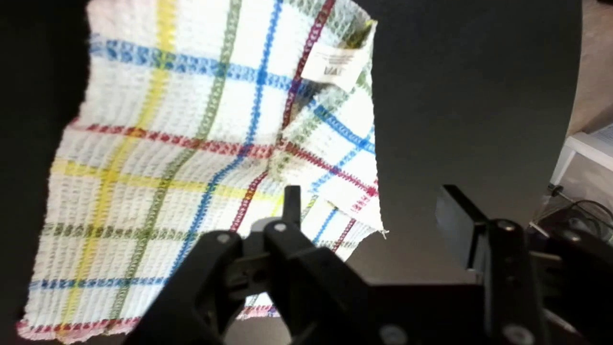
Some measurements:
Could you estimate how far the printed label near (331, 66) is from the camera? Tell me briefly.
213 millimeters or so.

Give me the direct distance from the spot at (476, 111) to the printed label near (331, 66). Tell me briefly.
~169 millimeters

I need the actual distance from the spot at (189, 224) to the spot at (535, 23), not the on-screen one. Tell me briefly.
I'd say 307 millimeters.

